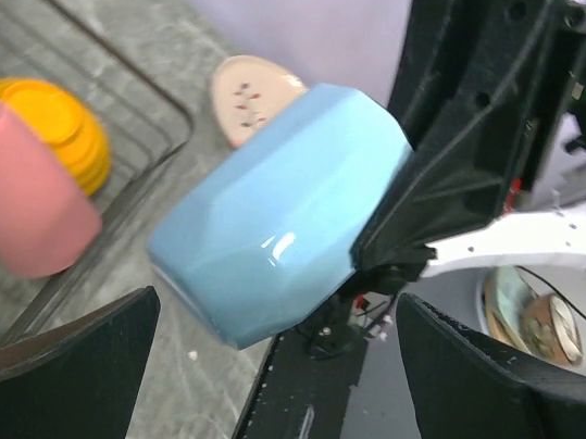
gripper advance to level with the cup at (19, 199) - 11.0 cm
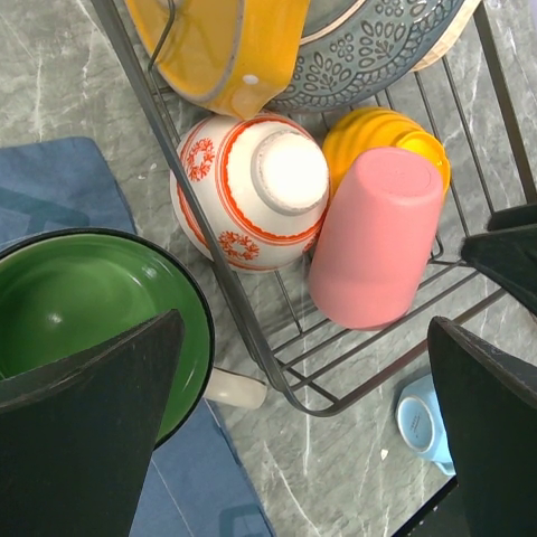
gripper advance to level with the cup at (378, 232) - 9.1 cm
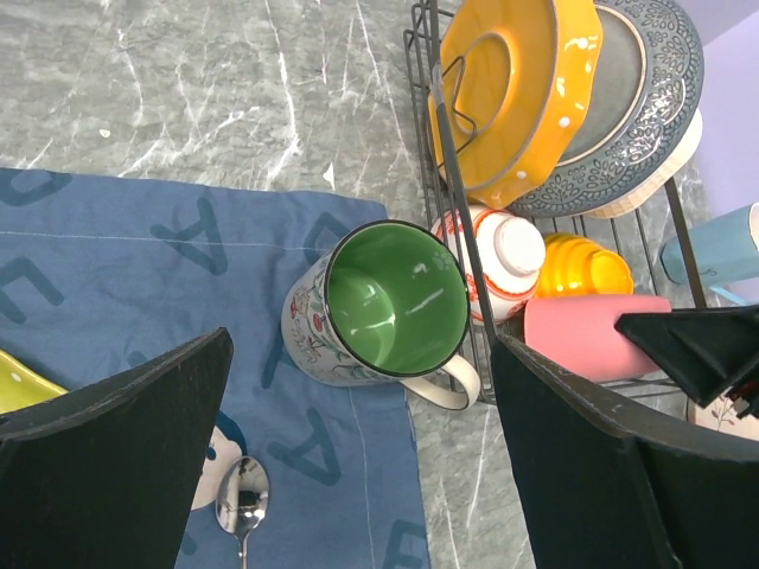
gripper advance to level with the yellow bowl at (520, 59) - 26.5 cm
